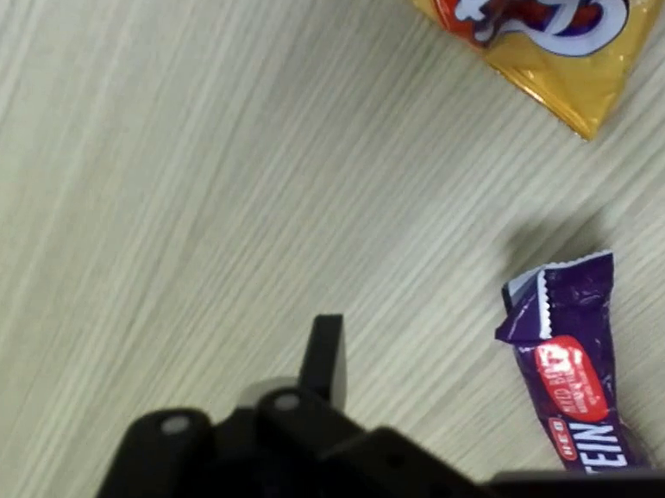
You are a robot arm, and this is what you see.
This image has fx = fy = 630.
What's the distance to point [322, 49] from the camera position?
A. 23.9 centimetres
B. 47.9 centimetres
A
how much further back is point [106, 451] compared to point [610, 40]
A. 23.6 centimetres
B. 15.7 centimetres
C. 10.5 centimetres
B
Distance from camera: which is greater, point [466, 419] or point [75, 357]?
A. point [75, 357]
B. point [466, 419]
A
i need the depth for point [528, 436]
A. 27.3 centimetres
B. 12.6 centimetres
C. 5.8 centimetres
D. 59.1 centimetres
A
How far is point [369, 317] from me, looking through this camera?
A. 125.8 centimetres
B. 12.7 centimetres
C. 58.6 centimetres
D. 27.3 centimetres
D
